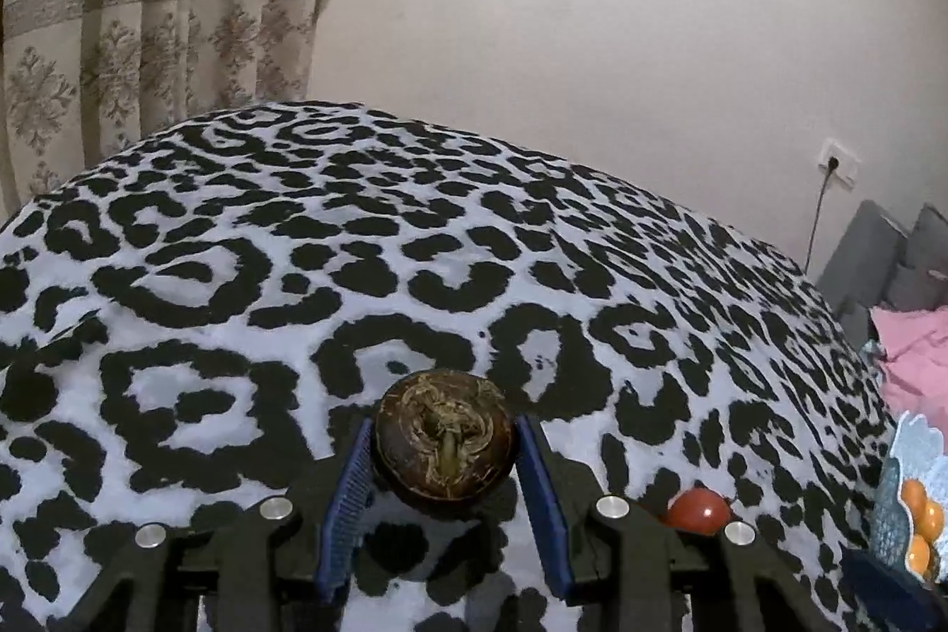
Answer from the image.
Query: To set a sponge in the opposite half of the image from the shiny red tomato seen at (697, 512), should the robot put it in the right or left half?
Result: left
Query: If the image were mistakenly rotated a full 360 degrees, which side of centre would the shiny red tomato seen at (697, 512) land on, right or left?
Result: right
